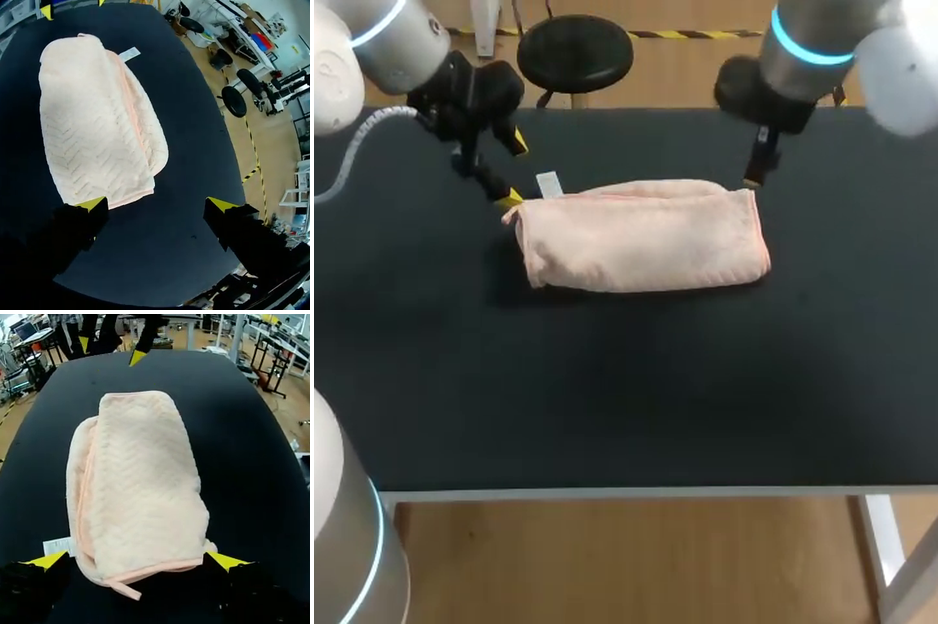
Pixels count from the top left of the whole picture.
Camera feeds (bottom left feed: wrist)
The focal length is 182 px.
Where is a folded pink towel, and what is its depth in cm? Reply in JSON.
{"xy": [139, 488], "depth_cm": 24.3}
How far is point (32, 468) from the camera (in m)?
0.319
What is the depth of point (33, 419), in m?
0.398
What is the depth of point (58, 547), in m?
0.230
